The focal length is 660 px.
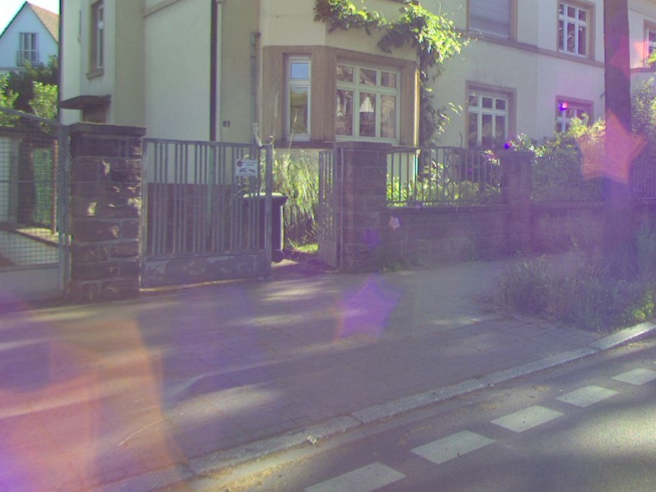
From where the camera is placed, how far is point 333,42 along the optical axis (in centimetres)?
1331

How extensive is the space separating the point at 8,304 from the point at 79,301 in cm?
65

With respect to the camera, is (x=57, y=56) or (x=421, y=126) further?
(x=57, y=56)

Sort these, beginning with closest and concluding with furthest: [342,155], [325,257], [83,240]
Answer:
[83,240], [342,155], [325,257]

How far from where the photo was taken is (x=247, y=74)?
13.7 m

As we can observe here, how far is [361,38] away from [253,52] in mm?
2233

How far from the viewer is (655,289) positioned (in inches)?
283

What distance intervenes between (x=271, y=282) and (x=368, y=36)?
286 inches

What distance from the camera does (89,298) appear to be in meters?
7.48

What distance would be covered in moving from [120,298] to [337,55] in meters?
7.67

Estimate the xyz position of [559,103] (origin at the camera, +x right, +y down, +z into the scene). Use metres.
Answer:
(7.23, -4.29, 19.58)

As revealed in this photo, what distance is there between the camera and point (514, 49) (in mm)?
18054

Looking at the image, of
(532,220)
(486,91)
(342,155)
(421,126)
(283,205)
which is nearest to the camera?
(342,155)

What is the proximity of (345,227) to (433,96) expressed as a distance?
8133mm

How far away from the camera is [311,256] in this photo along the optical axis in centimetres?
1044

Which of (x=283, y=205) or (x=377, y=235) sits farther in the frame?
(x=283, y=205)

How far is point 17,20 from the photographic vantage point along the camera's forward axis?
186ft

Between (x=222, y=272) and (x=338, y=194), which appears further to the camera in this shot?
(x=338, y=194)

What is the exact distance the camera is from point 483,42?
17.4 metres

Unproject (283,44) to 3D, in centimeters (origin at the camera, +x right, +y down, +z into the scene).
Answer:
(-88, -393, 1337)

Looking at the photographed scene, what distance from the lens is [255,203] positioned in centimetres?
867

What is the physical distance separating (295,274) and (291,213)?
10.5 ft

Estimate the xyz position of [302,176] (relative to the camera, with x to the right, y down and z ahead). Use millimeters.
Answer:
(-446, -1259, 12567)
